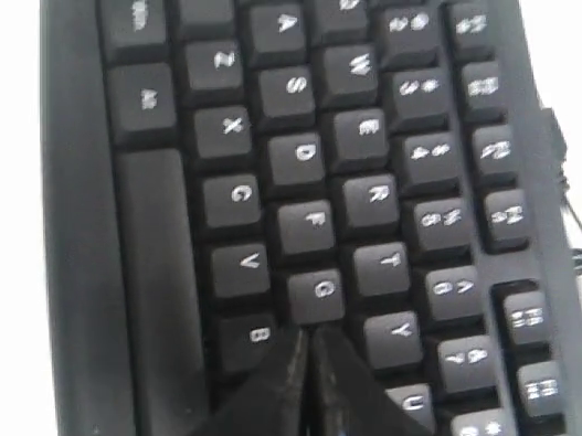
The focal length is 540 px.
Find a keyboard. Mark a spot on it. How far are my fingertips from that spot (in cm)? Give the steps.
Where the fingertips would meet: pixel (310, 395), depth: about 12.0 cm
Keyboard: pixel (160, 276), depth: about 14.1 cm
Forward = object depth - fingertip depth = 14.1 - 12.0 = 2.1 cm
Right of the fingertips: about -3.8 cm
Down from the fingertips: about -2.5 cm
Straight-line distance = sqrt(forward^2 + right^2 + down^2) = sqrt(2.1^2 + (-3.8)^2 + (-2.5)^2) = 5.0 cm
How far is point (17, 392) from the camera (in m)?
0.150
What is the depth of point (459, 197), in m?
0.154
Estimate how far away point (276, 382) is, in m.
0.089
